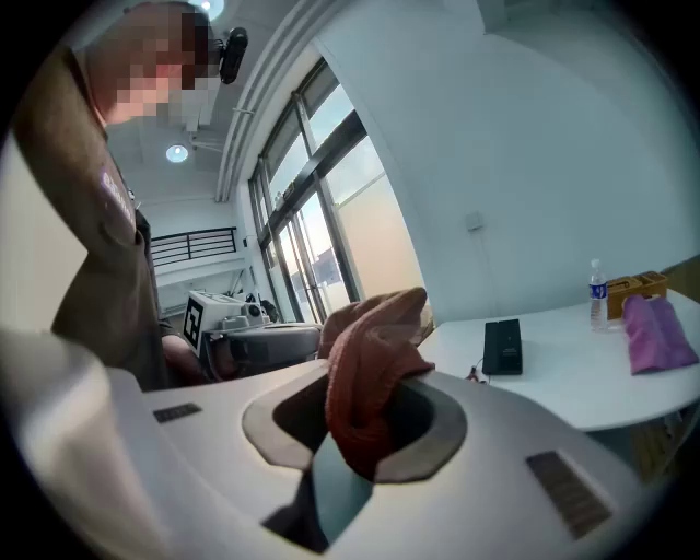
What depth would a depth sensor at the camera report for the spot at [306, 170] (feet)? Tell me briefly. Maybe 6.0 ft.
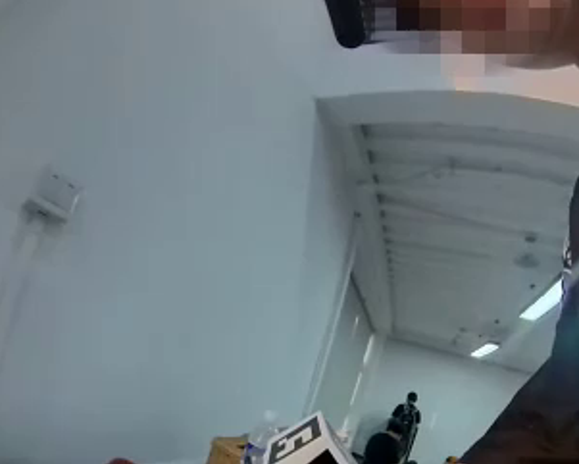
What depth would a depth sensor at the camera report for the spot at [366, 274] (feet)? Tell me briefly. Maybe 10.6 ft.
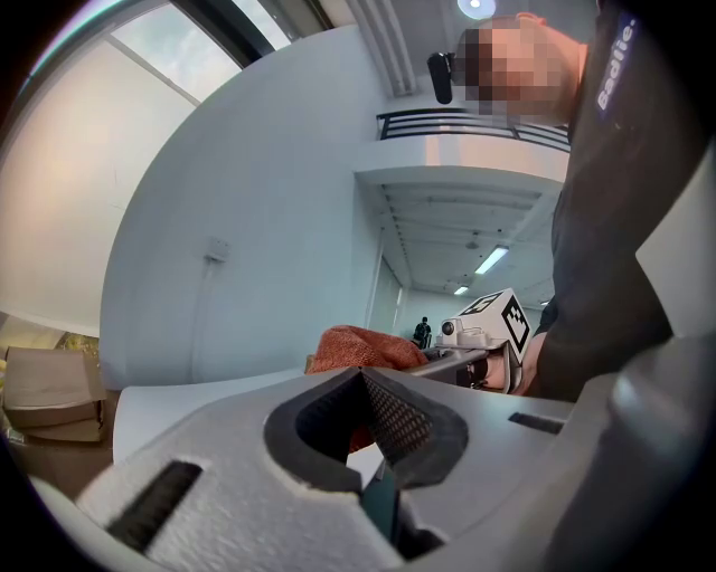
What depth would a depth sensor at the camera report for the spot at [357, 269] (feet)? Tell me briefly. Maybe 5.8 ft.
